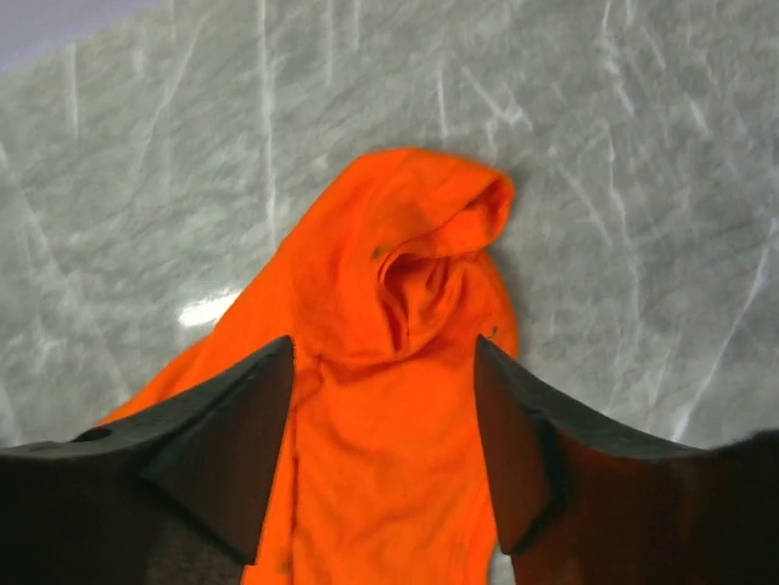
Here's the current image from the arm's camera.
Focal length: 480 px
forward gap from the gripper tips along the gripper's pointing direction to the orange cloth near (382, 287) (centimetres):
9.4
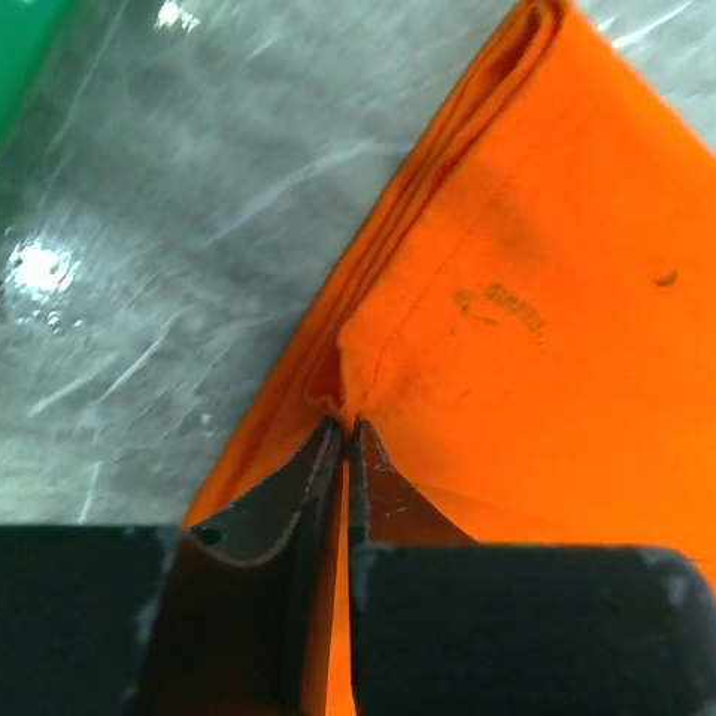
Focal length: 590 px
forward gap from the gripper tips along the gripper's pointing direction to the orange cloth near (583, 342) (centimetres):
3.5
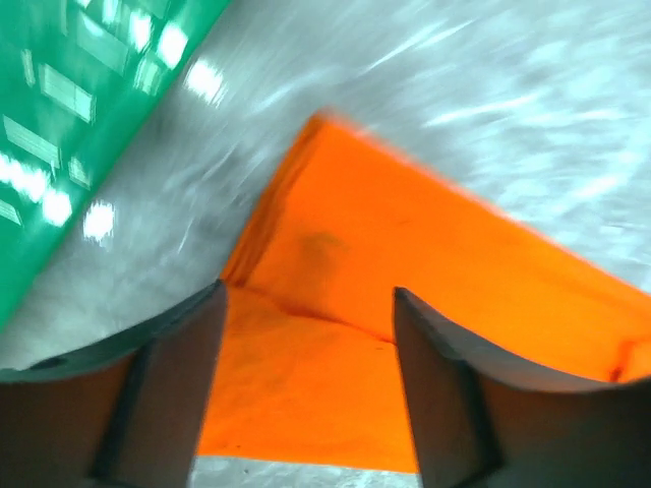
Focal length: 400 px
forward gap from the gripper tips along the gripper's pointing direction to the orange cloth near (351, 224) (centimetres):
7.7
